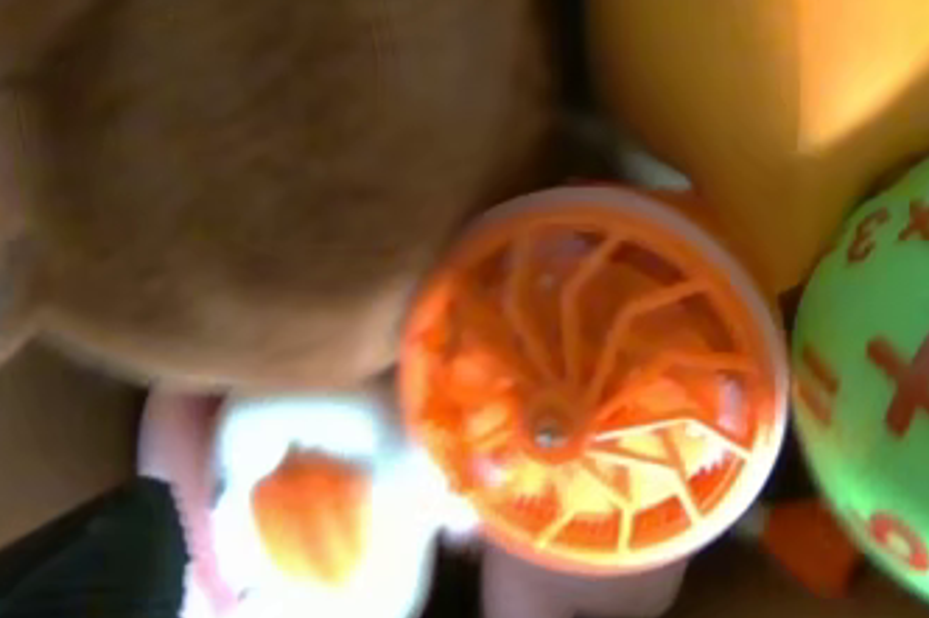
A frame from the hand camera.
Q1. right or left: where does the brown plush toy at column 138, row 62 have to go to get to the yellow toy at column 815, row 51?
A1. right

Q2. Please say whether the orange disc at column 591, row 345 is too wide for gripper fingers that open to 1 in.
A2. yes

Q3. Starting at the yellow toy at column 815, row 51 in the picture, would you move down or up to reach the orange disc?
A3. down

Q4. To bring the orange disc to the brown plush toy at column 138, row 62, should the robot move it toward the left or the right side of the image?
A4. left

